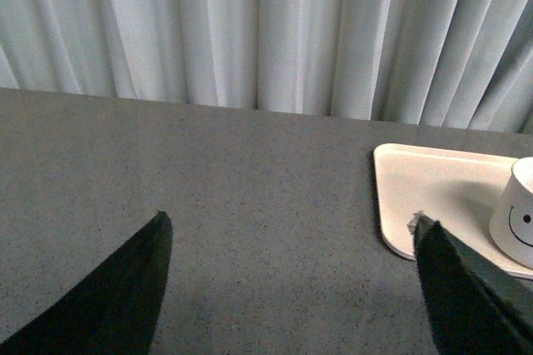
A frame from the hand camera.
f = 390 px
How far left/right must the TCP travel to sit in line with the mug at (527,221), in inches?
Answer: 10.2 in right
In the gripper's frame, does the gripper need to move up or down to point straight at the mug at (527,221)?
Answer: down
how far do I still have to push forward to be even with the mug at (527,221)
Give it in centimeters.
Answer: 21.0 cm
